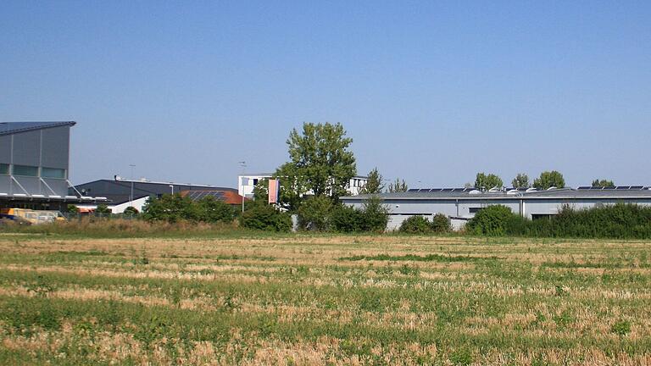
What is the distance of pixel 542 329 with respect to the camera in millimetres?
13461

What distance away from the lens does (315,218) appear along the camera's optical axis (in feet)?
242

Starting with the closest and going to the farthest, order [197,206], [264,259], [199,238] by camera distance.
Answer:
[264,259]
[199,238]
[197,206]

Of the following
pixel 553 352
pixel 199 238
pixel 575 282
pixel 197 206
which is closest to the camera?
pixel 553 352

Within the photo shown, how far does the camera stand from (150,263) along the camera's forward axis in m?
27.5

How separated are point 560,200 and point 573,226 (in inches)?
399

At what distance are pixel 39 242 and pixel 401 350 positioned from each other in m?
35.8

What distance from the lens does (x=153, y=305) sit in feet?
52.4

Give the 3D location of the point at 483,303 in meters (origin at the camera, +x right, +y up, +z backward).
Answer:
(3.48, -2.66, -16.55)

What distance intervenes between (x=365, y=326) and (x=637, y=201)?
62.6m

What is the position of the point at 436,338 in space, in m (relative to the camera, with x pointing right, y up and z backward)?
(1.83, -2.55, -12.35)

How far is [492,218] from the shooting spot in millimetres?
66375

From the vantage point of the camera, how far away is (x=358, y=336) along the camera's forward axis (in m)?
12.6

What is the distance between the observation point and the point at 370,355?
439 inches

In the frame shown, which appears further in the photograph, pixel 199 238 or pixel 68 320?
pixel 199 238

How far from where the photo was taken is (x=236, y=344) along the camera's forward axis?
11945 millimetres

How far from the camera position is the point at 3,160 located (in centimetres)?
7919

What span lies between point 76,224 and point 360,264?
37838 mm

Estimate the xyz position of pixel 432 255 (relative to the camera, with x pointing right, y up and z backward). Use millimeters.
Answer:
(4800, -3244, -33688)

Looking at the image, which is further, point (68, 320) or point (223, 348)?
point (68, 320)

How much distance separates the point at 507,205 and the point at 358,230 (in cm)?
1570

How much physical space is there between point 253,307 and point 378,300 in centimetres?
288
